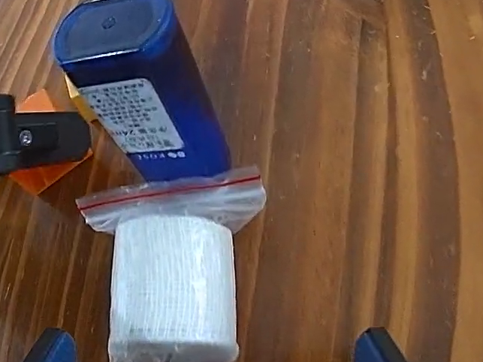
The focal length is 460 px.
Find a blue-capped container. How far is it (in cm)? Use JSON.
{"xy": [124, 48], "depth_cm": 8.6}
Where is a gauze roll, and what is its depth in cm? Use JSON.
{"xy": [174, 265], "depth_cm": 12.1}
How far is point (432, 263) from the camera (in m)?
0.138
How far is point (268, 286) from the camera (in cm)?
14.9
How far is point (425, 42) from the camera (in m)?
0.167
